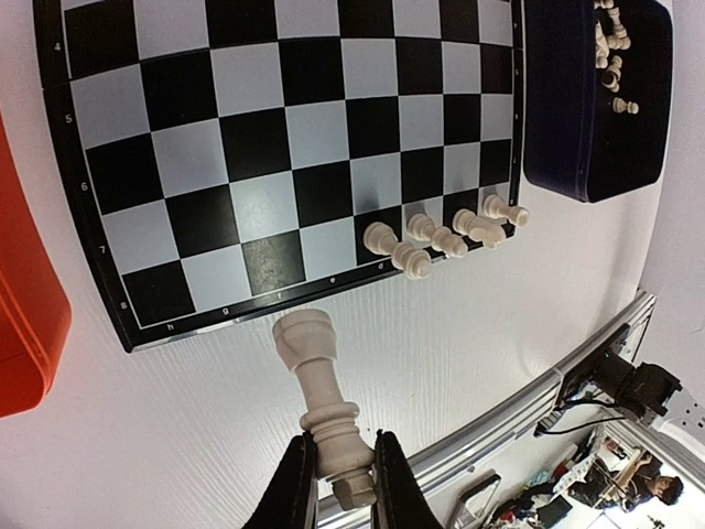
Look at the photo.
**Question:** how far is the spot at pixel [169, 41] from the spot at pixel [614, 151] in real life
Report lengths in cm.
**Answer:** 42.3 centimeters

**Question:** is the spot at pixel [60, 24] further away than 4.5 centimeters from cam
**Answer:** yes

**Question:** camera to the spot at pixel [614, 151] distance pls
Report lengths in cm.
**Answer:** 32.8 centimeters

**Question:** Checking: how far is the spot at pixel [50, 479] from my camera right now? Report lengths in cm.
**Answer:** 19.8 centimeters

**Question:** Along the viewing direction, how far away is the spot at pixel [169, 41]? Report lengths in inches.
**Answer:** 5.2 inches

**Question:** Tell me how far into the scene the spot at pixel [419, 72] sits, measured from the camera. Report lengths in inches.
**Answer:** 7.4 inches

